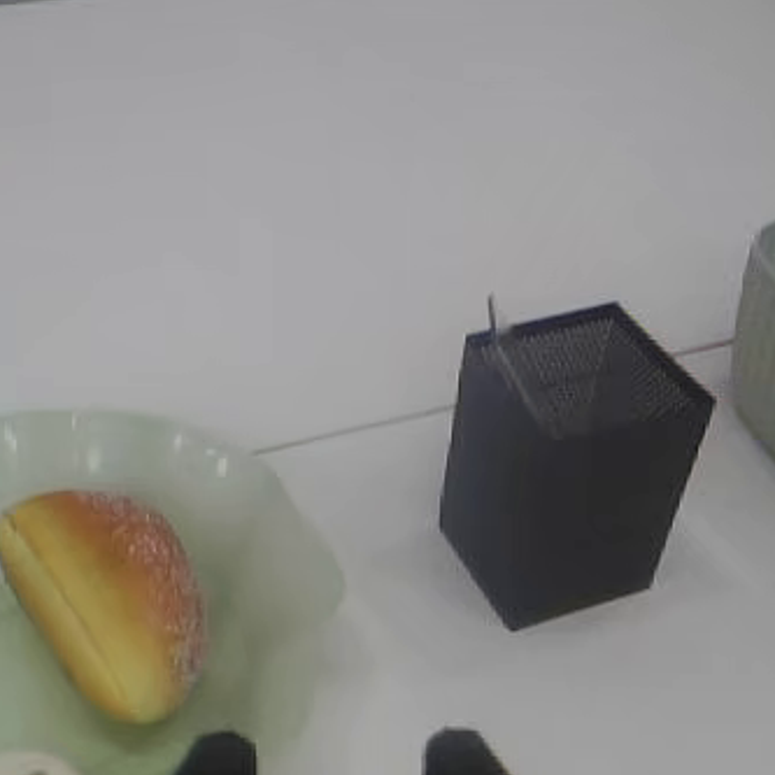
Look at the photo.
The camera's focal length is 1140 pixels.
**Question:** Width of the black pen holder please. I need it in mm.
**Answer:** about 95mm

